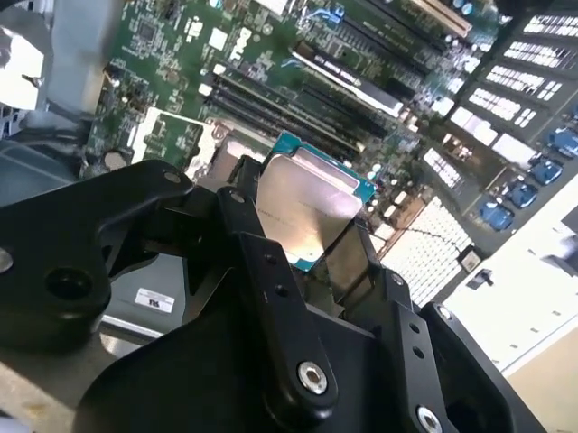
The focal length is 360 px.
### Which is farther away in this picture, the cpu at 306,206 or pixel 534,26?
pixel 534,26

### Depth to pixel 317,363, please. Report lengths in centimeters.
about 6.5cm

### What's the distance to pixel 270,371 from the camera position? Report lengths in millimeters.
about 62mm

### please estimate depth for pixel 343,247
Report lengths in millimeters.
about 146mm

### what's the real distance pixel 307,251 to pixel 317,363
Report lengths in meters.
about 0.092m

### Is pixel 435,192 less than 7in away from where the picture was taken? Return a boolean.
false

